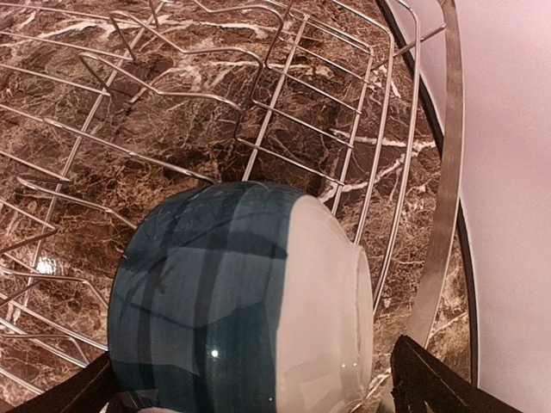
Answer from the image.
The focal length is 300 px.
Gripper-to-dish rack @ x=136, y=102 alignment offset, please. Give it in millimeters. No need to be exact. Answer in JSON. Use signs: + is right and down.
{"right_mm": -97, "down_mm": -73}

